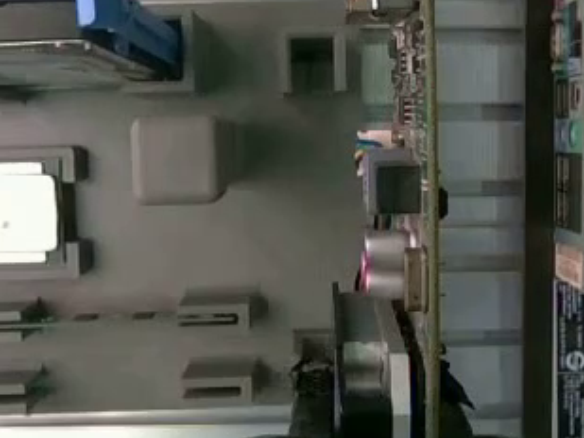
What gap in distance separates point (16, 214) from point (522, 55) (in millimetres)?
266

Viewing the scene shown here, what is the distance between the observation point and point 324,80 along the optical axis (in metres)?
0.346

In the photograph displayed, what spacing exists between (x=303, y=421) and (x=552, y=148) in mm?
275

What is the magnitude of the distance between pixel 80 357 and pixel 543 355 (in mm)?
237

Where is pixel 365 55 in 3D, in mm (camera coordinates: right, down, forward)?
(38, -84, 377)

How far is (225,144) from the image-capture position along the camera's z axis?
0.835 feet

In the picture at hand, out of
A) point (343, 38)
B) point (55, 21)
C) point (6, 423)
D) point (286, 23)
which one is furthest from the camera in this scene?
point (6, 423)

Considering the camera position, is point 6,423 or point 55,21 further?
point 6,423

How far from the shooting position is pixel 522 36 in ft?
1.219

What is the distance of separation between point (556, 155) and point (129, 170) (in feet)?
0.704

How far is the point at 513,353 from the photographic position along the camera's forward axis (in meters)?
0.389

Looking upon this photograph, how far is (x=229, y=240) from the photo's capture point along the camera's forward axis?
1.269 ft

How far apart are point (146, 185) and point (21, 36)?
0.059 metres

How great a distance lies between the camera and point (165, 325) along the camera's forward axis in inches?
14.98

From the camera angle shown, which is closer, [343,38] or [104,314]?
[343,38]

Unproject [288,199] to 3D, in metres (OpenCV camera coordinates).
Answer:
(-0.001, -0.011, 0.383)

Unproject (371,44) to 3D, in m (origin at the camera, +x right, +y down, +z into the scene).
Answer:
(0.041, -0.090, 0.377)

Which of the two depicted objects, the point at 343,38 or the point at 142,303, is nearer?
the point at 343,38

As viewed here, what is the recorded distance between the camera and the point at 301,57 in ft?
1.123

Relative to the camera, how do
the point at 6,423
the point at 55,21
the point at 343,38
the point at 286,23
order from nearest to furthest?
the point at 55,21 < the point at 343,38 < the point at 286,23 < the point at 6,423

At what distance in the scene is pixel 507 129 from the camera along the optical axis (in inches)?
14.86

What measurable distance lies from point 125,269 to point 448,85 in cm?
19.1

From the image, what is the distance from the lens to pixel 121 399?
1.298 ft
